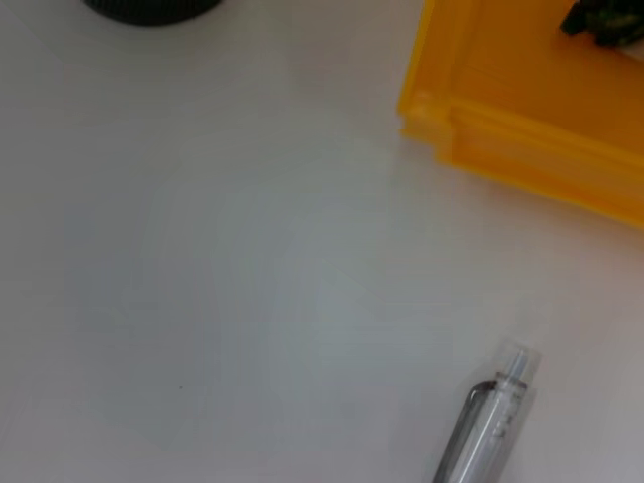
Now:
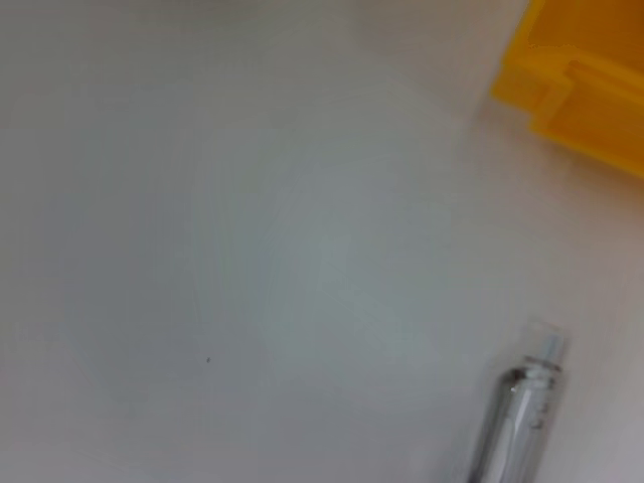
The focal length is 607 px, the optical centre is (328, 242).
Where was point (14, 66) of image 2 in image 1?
out of view
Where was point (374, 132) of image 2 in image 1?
[309, 167]
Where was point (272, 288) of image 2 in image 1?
[228, 312]
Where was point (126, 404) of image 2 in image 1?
[107, 425]
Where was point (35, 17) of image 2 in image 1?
[5, 92]
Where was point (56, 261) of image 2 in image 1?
[38, 305]
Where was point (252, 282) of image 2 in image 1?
[210, 309]
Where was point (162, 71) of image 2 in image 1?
[119, 130]
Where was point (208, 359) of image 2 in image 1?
[177, 380]
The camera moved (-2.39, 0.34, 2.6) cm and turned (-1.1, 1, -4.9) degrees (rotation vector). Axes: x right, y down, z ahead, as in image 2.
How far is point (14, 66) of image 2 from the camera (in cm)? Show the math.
Same point in image 1: out of view, so can't triangulate
Depth ≈ 20.7 cm
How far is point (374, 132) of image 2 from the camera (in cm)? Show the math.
Same point in image 1: (309, 167)
Lens distortion: small
Corrected for the turn = (309, 167) rotated by (1.1, -1, 4.9) degrees = (305, 153)
Shift in x = 305 − 374 = -69 px
Pixels from centre = 305 − 328 = -23 px
Depth = (focal length × move right − pixels from centre × move ahead) / shift = (607 × (-2.39) − (-23) × 2.6) / (-69) = (-1450.73 − (-59.8)) / (-69) = -1390.93 / (-69) = 20.2 cm
